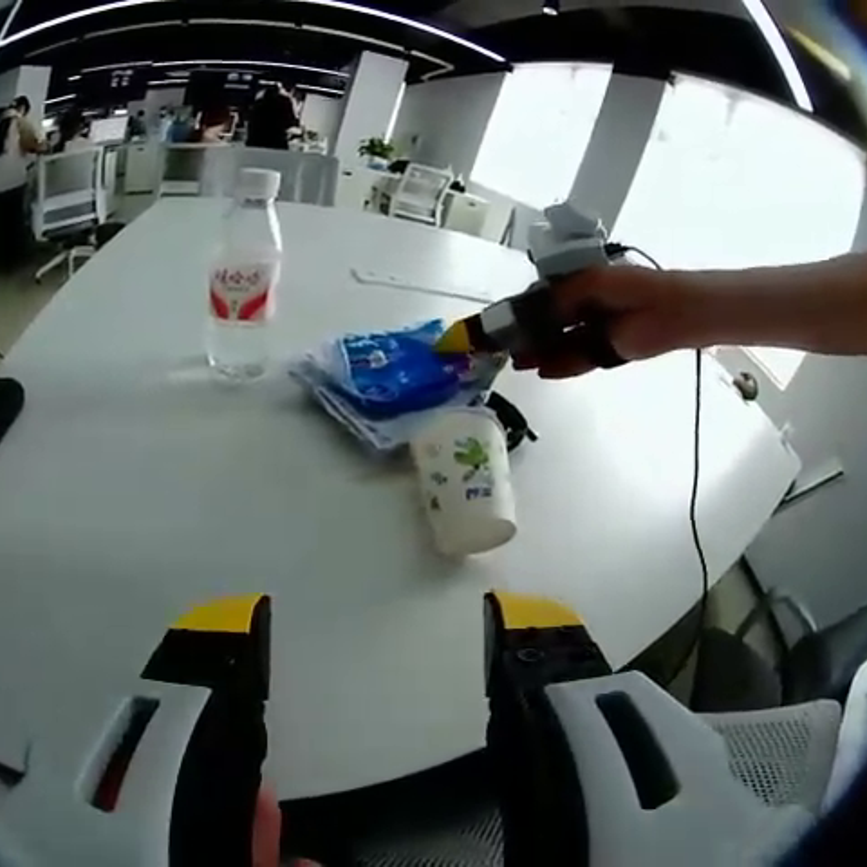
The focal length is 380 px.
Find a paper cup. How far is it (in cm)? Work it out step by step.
Location: (461, 447)
Endpoints: (453, 411), (476, 552)
Apparent span = sqrt((476 - 453)^2 + (552 - 411)^2) = 143 px
Physical span: about 9.1 cm
Depth = focal length * physical span / apparent span = 380 * 9.1 / 143 = 24.2 cm
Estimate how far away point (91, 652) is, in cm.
12.7
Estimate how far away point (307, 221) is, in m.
0.775
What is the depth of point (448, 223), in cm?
314.5
